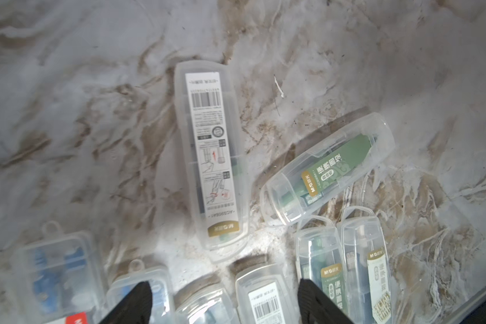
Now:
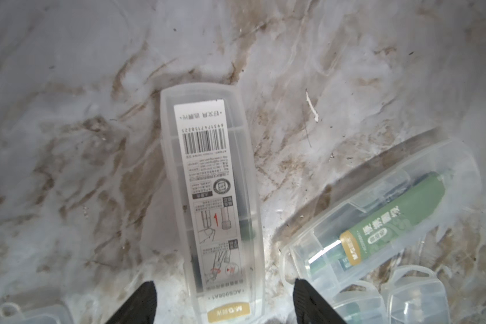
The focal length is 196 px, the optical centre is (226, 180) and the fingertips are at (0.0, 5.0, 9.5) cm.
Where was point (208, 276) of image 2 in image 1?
[208, 199]
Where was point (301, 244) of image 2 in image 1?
[275, 181]
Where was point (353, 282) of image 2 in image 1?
[315, 216]
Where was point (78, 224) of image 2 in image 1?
[107, 164]
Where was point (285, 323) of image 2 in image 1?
[266, 254]
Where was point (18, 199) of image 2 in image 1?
[61, 142]
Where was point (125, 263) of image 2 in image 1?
[142, 198]
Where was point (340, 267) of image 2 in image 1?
[304, 203]
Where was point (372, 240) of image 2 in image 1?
[324, 178]
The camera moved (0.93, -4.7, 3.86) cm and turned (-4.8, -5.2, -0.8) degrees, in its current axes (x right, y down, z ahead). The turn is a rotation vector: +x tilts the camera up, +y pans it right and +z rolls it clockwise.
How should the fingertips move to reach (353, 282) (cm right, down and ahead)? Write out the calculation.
Same point in image 1: (315, 216)
Lens distortion: small
Without the rotation = (315, 216) rotated by (4.8, 5.2, 0.8) degrees = (336, 202)
Parallax in y = 202 - 282 = -80 px
Pixels from centre = 202 - 180 = 22 px
Depth = (focal length * move down - pixels from centre * move ahead) / parallax = (196 * (-4.7) - 22 * 3.86) / (-80) = (-921.2 - 84.92) / (-80) = -1006.12 / (-80) = 12.6 cm
Right of the camera: about 8.2 cm
Down from the camera: about 6.1 cm
Offset = (right, down, depth) - fingertips = (8.2, 6.1, 12.6) - (0.0, 5.0, 9.5) = (8.2, 1.1, 3.1) cm
Between the fingers? no
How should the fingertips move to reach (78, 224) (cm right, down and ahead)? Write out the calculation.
Same point in image 1: (107, 164)
Lens distortion: small
Without the rotation = (107, 164) rotated by (4.8, 5.2, 0.8) degrees = (129, 147)
Parallax in y = 147 - 224 = -77 px
Pixels from centre = 147 - 180 = -33 px
Depth = (focal length * move down - pixels from centre * move ahead) / parallax = (196 * (-4.7) - (-33) * 3.86) / (-77) = (-921.2 - (-127.38)) / (-77) = -793.82 / (-77) = 10.3 cm
Right of the camera = (x - centre x) * depth / focal length = (78 - 226) * 10.3 / 196 = -7.8 cm
Down from the camera = (y - centre y) * depth / focal length = (224 - 180) * 10.3 / 196 = 2.3 cm
Offset = (right, down, depth) - fingertips = (-7.8, 2.3, 10.3) - (0.0, 5.0, 9.5) = (-7.8, -2.7, 0.8) cm
Between the fingers? no
